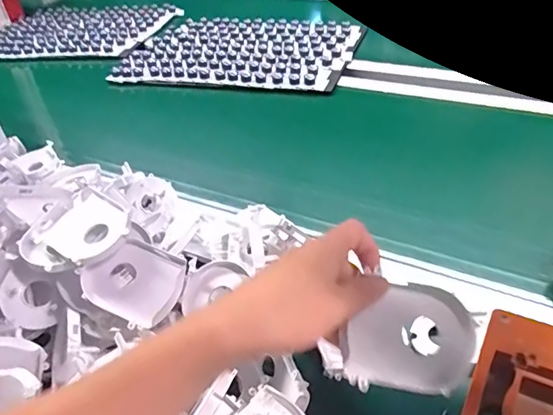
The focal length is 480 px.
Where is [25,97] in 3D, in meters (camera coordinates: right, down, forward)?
(-0.636, -0.279, 1.225)

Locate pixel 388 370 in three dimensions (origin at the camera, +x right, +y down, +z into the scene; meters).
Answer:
(0.072, 0.104, 0.309)

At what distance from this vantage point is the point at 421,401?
1.307 feet

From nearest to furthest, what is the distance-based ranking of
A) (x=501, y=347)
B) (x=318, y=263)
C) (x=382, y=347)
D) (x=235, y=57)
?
(x=318, y=263), (x=382, y=347), (x=501, y=347), (x=235, y=57)

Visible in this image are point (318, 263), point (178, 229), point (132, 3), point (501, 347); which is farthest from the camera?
point (132, 3)

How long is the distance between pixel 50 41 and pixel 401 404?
3.598 ft

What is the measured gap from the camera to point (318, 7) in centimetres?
235.2

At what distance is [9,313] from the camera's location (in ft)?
1.406

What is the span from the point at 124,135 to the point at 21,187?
69.0 centimetres

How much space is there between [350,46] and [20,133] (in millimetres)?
914

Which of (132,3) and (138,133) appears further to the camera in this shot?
(132,3)

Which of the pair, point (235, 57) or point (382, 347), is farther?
point (235, 57)

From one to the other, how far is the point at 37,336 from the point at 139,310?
0.120 metres

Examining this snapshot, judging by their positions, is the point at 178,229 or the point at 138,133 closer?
the point at 178,229

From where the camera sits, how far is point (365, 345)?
31.1 centimetres

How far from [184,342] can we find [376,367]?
0.423 ft

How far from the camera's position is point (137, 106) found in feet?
3.390

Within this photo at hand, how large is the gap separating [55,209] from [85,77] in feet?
2.566

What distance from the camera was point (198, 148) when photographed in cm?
104.5

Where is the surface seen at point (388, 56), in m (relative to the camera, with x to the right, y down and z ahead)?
(0.484, -0.648, 2.083)

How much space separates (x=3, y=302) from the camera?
428 mm

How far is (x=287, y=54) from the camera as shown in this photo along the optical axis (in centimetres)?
95.0

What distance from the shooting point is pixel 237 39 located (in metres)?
1.038
